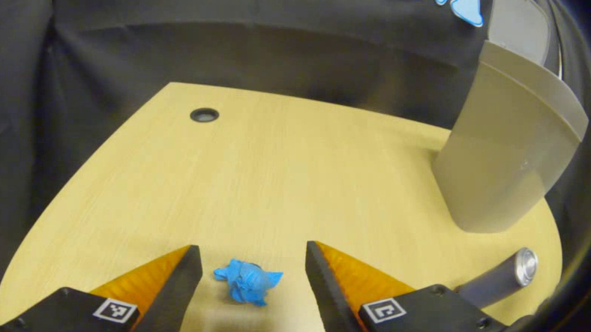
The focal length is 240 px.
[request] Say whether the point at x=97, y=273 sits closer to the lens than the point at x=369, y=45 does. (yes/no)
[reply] Yes.
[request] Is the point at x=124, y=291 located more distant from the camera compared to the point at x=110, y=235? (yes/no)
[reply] No.
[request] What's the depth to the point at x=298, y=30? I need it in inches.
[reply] 18.2
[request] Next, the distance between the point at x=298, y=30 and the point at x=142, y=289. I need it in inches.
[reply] 22.4
